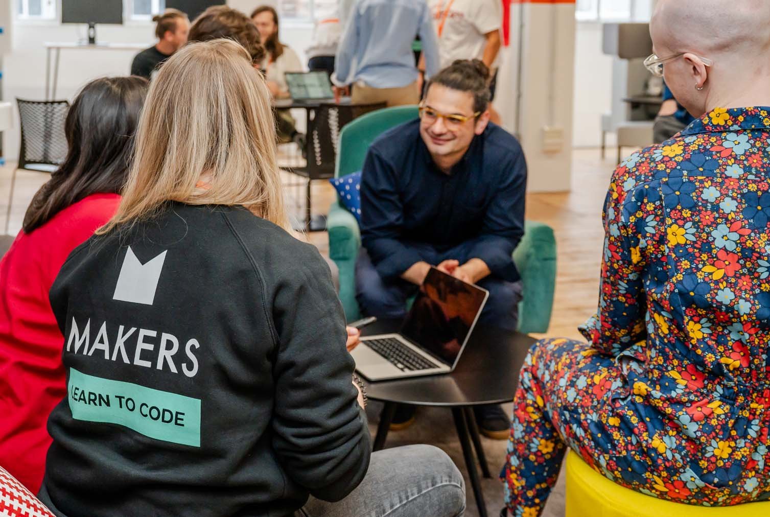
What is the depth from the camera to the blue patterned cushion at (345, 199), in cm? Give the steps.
Opposite edges: (357, 171), (356, 221)
Actual size across the line of sight ≈ 18.9 cm
Size in the image = sqrt((357 - 356)^2 + (221 - 171)^2) = 50 px
Focal length ≈ 880 px
Distance from the camera = focal length * actual size / size in the image = 880 * 18.9 / 50 = 332.6 cm
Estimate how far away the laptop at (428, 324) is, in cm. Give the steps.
Opposite edges: (370, 382), (469, 284)
Actual size across the line of sight ≈ 36.3 cm
Size in the image = sqrt((469 - 370)^2 + (382 - 284)^2) = 139 px
Distance from the camera = focal length * actual size / size in the image = 880 * 36.3 / 139 = 229.8 cm
